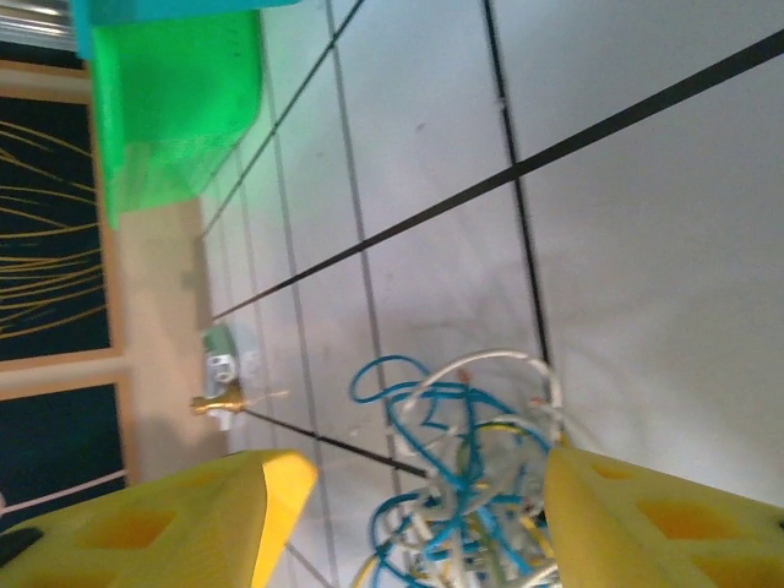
how far sideways is the green basket @ [175, 82] from the tool tip
Answer in mm. Just the number. Use signs: + is right.
Answer: -132
Please estimate how far the green basket @ [175, 82] lies ahead of the gripper tips along its pointing axis. Answer in mm. Just the number.
Answer: 245
In the wrist camera, up or down from the end effector centerline, how far is the green basket @ [175, 82]? Answer in mm. Just the number. Count up as positive.
Answer: +60
